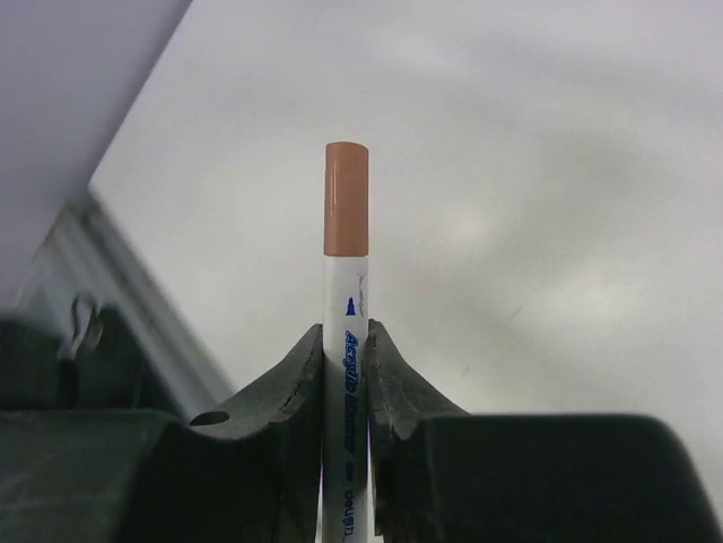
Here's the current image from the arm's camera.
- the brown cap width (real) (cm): 1.1
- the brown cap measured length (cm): 3.1
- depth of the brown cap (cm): 12.2
